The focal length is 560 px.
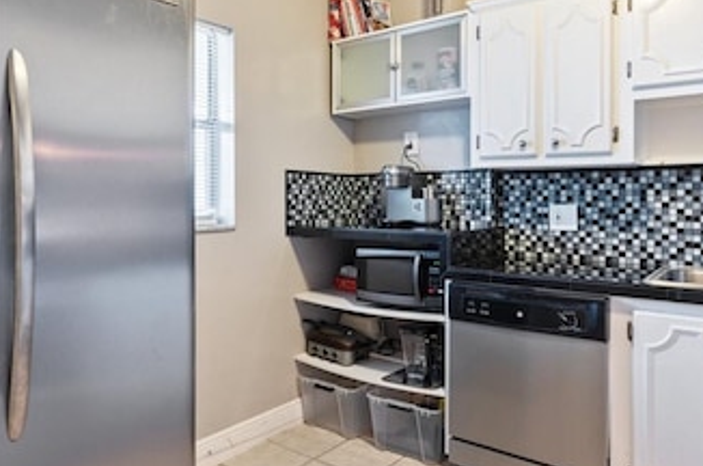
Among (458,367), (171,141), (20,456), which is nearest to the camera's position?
(20,456)

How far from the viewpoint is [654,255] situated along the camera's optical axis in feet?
8.19

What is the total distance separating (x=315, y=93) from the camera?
10.2ft

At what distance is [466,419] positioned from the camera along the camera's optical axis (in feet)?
7.93

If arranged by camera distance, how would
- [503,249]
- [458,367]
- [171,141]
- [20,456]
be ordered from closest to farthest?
[20,456] → [171,141] → [458,367] → [503,249]

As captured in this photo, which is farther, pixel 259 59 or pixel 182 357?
pixel 259 59

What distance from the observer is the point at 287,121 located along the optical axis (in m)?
2.94

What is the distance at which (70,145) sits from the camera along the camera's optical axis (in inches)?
42.9

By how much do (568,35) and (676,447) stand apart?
5.29 ft

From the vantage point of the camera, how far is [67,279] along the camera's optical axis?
1.10 m

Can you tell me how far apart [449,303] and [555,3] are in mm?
1354

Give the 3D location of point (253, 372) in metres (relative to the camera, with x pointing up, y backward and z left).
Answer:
(-0.70, -2.83, 0.51)

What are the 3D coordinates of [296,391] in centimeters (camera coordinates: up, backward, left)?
(-86, -309, 31)

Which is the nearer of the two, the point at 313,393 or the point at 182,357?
the point at 182,357

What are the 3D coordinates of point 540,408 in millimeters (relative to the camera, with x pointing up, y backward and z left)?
(-674, -2242, -720)

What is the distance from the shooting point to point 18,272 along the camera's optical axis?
998mm

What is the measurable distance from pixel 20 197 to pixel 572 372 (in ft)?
6.36

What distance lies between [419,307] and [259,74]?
1395mm

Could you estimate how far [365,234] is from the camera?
2.68 meters

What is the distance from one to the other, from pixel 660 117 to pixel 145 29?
7.09 feet

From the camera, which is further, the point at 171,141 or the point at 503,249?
the point at 503,249

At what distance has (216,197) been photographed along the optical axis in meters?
2.67

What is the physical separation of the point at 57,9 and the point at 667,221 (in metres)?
2.42
